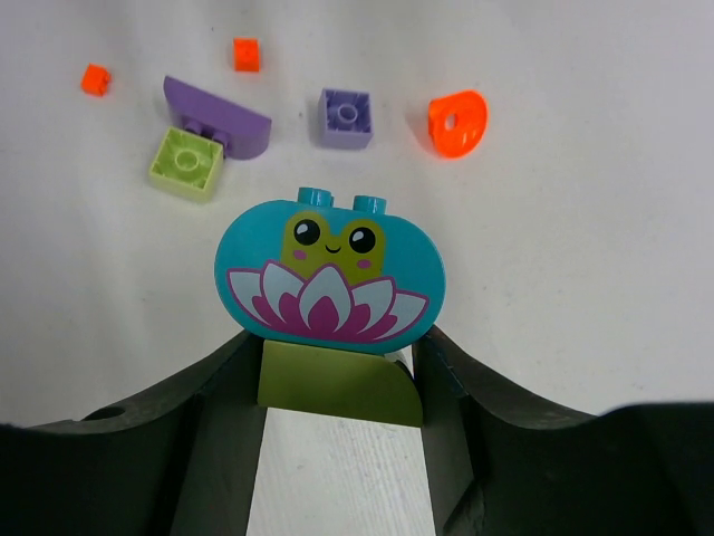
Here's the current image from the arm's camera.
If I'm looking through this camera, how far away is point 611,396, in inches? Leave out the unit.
12.4

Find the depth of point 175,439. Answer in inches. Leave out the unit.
2.7

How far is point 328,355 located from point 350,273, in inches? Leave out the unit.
0.9

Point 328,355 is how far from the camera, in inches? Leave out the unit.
4.7

